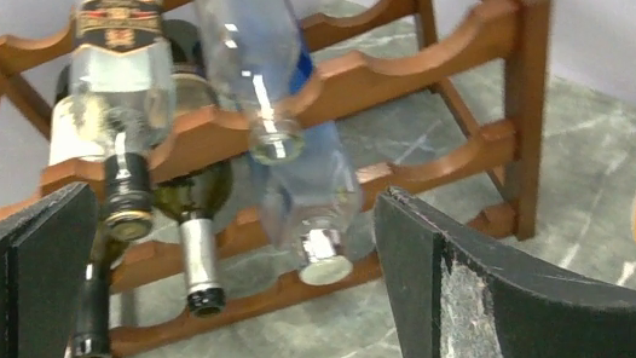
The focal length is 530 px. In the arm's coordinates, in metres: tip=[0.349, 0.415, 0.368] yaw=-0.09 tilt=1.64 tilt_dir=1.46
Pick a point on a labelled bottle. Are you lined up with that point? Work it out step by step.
Labelled bottle: pixel (122, 81)
Going straight down, the gripper lands: below the picture
Offset right in the picture: about -0.108 m
Offset up in the picture: about 0.168 m
Picture right, in the arm's axes = (cos(yaw), sin(yaw)) = (cos(-0.09), sin(-0.09)) = (0.996, -0.090)
Picture up, in the arm's axes = (-sin(yaw), cos(yaw)) = (0.090, 0.996)
Move = offset right * picture right + offset up * picture up = -0.108 * (0.996, -0.090) + 0.168 * (0.090, 0.996) = (-0.092, 0.177) m
Target = tip + move = (0.349, 0.415) + (-0.092, 0.177) = (0.257, 0.592) m
Length of the move = sqrt((-0.092)^2 + 0.177^2) = 0.199 m
Lined up (within 0.02 m)? 0.199 >= 0.02, so no
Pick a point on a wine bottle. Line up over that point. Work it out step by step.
Wine bottle: pixel (194, 195)
Going straight down, the gripper lands: below the picture
Offset right in the picture: about -0.112 m
Offset up in the picture: about 0.168 m
Picture right, in the arm's axes = (cos(yaw), sin(yaw)) = (cos(-0.09), sin(-0.09)) = (0.996, -0.090)
Picture up, in the arm's axes = (-sin(yaw), cos(yaw)) = (0.090, 0.996)
Move = offset right * picture right + offset up * picture up = -0.112 * (0.996, -0.090) + 0.168 * (0.090, 0.996) = (-0.096, 0.177) m
Target = tip + move = (0.349, 0.415) + (-0.096, 0.177) = (0.253, 0.592) m
Length of the move = sqrt((-0.096)^2 + 0.177^2) = 0.201 m
Lined up to begin with (within 0.02 m)? 0.201 >= 0.02, so no
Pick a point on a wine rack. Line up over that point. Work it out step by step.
Wine rack: pixel (357, 81)
Going straight down, the gripper lands: below the picture
Offset right in the picture: about 0.036 m
Offset up in the picture: about 0.151 m
Picture right, in the arm's axes = (cos(yaw), sin(yaw)) = (cos(-0.09), sin(-0.09)) = (0.996, -0.090)
Picture up, in the arm's axes = (-sin(yaw), cos(yaw)) = (0.090, 0.996)
Move = offset right * picture right + offset up * picture up = 0.036 * (0.996, -0.090) + 0.151 * (0.090, 0.996) = (0.049, 0.147) m
Target = tip + move = (0.349, 0.415) + (0.049, 0.147) = (0.398, 0.562) m
Length of the move = sqrt(0.049^2 + 0.147^2) = 0.155 m
Lined up to begin with (within 0.02 m)? 0.155 >= 0.02, so no
